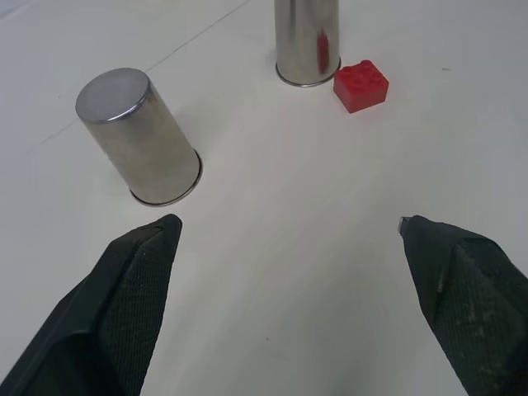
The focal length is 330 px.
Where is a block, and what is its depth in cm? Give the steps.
Location: (360, 86)
Edge pixels: (337, 94), (383, 77)
Span in the image = √((383 - 337)² + (94 - 77)²) = 49 px
Physical span ≈ 3.7 cm
Distance from the camera = focal length · physical span / span in the image = 330 · 3.7 / 49 = 24.9 cm
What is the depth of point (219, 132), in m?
0.27
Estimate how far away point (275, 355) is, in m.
0.17
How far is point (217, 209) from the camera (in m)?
0.24
